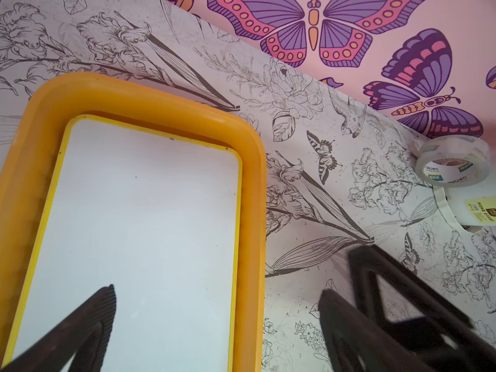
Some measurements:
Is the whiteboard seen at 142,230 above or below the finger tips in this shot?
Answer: In the shot, the whiteboard seen at 142,230 is above the finger tips.
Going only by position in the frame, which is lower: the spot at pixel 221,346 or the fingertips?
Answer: In the frame, the spot at pixel 221,346 appears lower than the fingertips.
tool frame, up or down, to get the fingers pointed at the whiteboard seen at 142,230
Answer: Go down.
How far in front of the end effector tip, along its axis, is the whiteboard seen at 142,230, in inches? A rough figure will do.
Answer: I'd say 5 inches.
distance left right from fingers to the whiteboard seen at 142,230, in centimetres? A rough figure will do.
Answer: Approximately 9 centimetres left.
